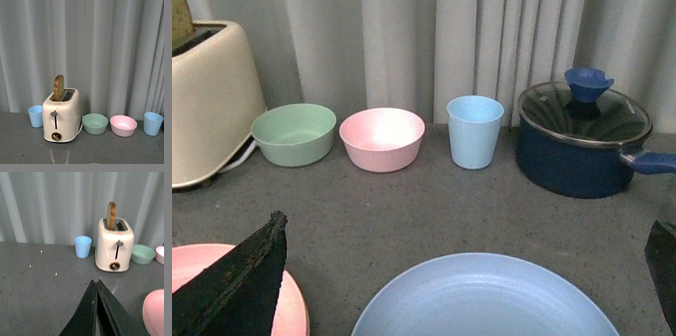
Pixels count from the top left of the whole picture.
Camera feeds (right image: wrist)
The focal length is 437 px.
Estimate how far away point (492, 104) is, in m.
0.59
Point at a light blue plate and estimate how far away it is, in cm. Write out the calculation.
Position in the image: (488, 333)
Edge pixels: (357, 322), (612, 322)
Size in pixels = 612 - 357 = 255 px
True size ≈ 21.0 cm
Distance from the camera = focal length × true size / size in pixels = 437 × 21.0 / 255 = 36.0 cm
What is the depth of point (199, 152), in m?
0.53
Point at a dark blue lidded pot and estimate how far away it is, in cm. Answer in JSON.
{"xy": [584, 137], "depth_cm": 50.2}
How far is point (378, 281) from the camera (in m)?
0.43
